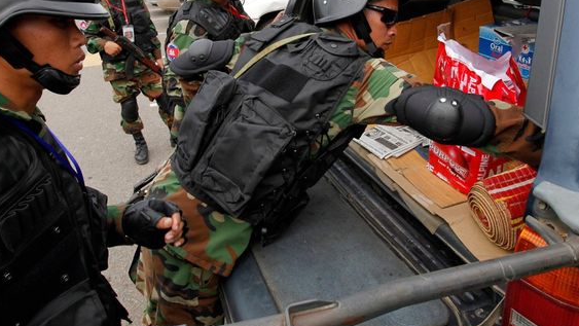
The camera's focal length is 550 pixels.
- Need depth of the black pouch on vest @ 228,143 from the camera. [feet]
= 3.8
- To pick up the black pouch on vest @ 228,143, how wide is it across? [feet]
= 0.9
- Depth of the red and white carton from the viewer? [feet]
= 4.3
